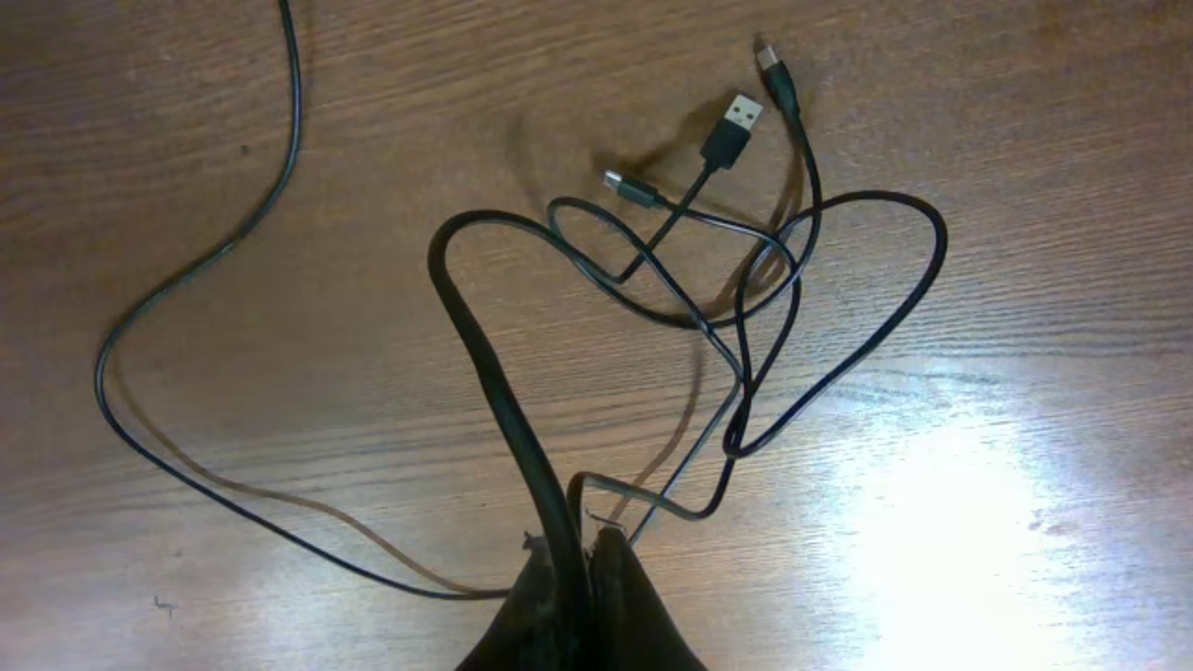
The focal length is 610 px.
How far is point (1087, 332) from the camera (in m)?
0.269
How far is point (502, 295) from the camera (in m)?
0.286
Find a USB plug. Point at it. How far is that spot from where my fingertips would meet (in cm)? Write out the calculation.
Where the fingertips would meet: at (590, 556), depth ≈ 9.5 cm
USB plug: at (722, 148), depth ≈ 24.9 cm
Ahead = object depth - fingertip depth = 24.9 - 9.5 = 15.4 cm
Right of the fingertips ≈ 5.4 cm
Down from the fingertips ≈ -11.1 cm
Total distance = sqrt(ahead^2 + right^2 + down^2) = sqrt(15.4^2 + 5.4^2 + (-11.1)^2) = 19.7 cm
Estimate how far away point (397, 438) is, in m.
0.318
